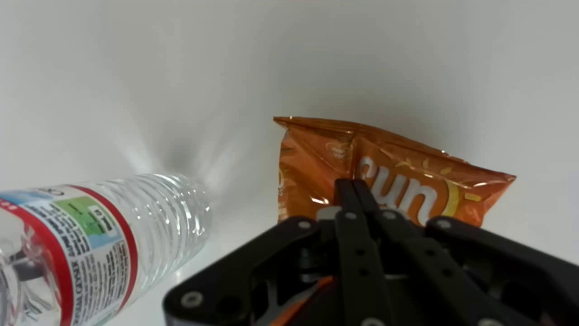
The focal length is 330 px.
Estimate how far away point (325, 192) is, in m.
0.18
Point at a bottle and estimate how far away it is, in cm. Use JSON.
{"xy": [97, 237], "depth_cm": 12.2}
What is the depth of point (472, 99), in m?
0.21
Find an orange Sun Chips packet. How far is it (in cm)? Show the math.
Pixel: (423, 182)
Edges: (279, 168), (515, 176)
Apparent size = sqrt((515 - 279)**2 + (176 - 168)**2) = 236 px
Actual size ~ 12.0 cm
Depth = focal length * actual size / apparent size = 330 * 12.0 / 236 = 16.8 cm
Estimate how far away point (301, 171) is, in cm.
18.0
